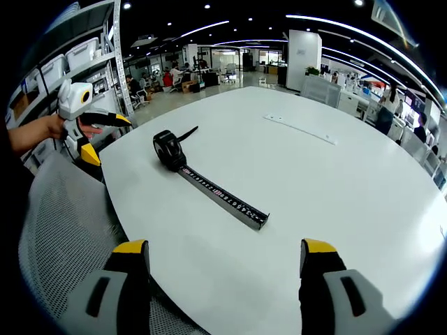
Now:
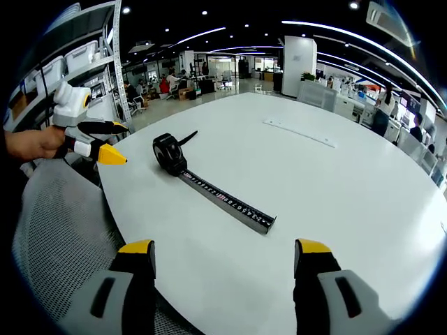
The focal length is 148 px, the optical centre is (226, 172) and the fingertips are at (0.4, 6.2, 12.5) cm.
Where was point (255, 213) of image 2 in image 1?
[249, 209]
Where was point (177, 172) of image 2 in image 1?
[176, 168]
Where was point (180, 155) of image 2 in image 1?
[179, 151]
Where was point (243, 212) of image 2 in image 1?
[238, 208]
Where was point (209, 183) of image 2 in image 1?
[206, 178]
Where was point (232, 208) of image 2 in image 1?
[227, 204]
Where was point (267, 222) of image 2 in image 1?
[260, 219]
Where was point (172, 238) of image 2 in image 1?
[172, 234]
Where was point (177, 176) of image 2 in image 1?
[177, 171]
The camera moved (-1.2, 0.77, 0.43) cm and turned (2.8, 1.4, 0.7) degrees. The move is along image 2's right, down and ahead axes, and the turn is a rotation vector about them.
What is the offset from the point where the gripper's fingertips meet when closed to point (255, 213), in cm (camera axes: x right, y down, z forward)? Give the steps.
In image 1: (249, 209)
Lens distortion: small
Corrected for the turn = (249, 209) rotated by (-2.8, -1.4, -0.7) degrees = (246, 216)
Shift in x = 246 − 255 = -9 px, too small to triangulate
Depth by eye ≈ 23.0 cm
Right of the camera ≈ 4.6 cm
Down from the camera ≈ 6.7 cm
Offset = (right, down, depth) − fingertips = (4.6, 6.7, 23.0) − (0.4, 6.2, 12.5) = (4.2, 0.5, 10.5) cm
Would the fingertips close on that exact spot? no
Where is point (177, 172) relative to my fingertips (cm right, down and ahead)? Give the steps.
In image 1: (176, 168)
Lens distortion: small
Corrected for the turn = (176, 168) rotated by (-2.8, -1.4, -0.7) degrees = (172, 176)
Shift in x = 172 − 177 = -5 px, too small to triangulate
Depth by eye ≈ 31.8 cm
Right of the camera ≈ -11.1 cm
Down from the camera ≈ 0.1 cm
Offset = (right, down, depth) − fingertips = (-11.1, 0.1, 31.8) − (0.4, 6.2, 12.5) = (-11.5, -6.1, 19.3) cm
Would the fingertips close on that exact spot? no
